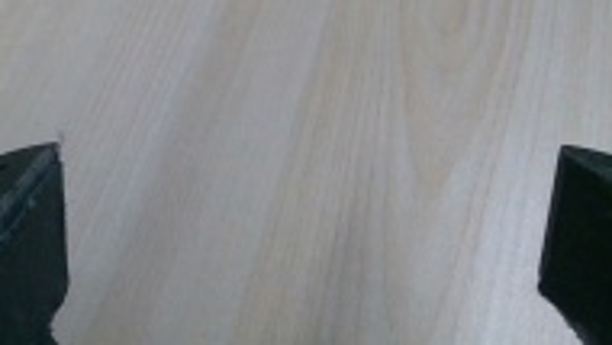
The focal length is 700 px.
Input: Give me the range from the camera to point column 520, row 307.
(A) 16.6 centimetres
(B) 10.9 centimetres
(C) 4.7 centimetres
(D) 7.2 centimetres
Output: A
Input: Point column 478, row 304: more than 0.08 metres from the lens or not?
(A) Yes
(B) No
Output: A
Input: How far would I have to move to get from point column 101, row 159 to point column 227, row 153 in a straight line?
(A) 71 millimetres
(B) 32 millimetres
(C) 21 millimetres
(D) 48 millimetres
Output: B
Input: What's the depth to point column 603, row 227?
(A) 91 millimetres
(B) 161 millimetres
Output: A
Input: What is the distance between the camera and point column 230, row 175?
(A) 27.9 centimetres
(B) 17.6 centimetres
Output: B
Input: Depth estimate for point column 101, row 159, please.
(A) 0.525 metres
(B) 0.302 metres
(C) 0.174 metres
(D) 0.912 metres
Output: C
